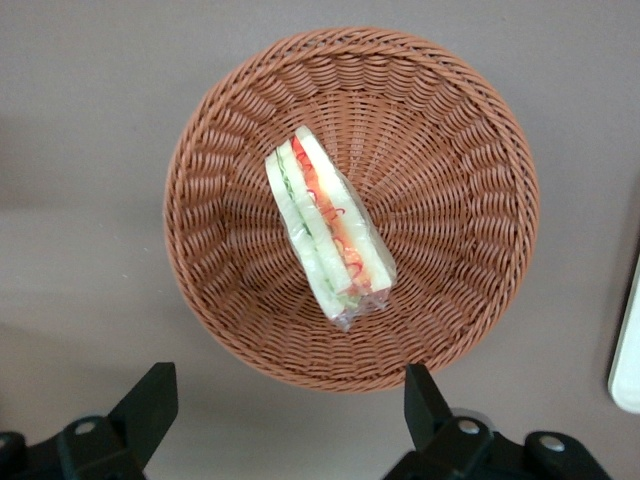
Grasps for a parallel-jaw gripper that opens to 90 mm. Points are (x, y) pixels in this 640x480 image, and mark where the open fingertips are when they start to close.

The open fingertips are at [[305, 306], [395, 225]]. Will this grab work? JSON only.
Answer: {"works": true}

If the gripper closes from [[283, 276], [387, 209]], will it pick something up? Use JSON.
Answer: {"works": true}

